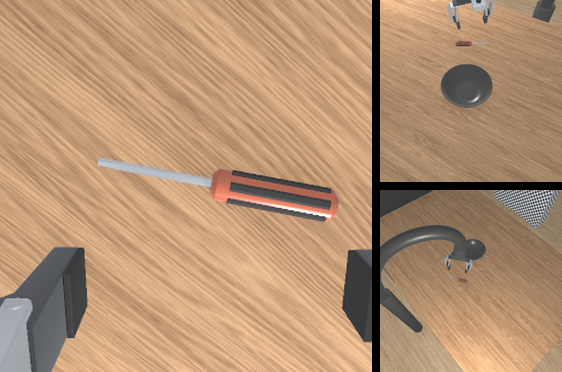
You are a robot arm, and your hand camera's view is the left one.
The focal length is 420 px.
**distance camera the screwdriver seen at x=250, y=190
Use mm.**
228

**What's the camera depth reading for point x=187, y=241? Use mm.**
265

**what depth is point x=331, y=296 at
Use mm.**
269

